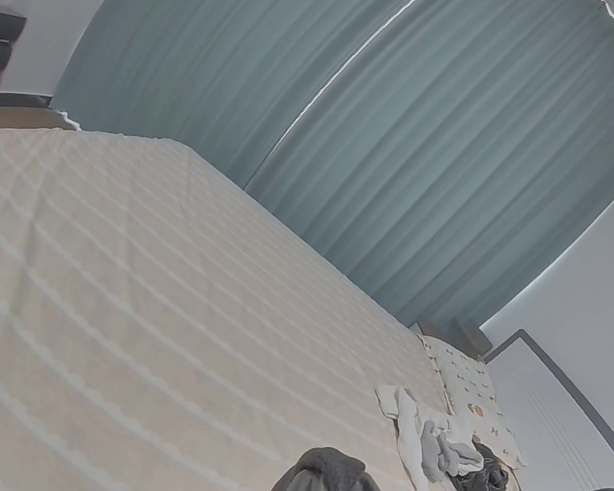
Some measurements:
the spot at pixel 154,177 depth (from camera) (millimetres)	894
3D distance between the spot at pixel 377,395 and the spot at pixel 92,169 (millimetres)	951
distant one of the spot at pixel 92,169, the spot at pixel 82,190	spot at pixel 92,169
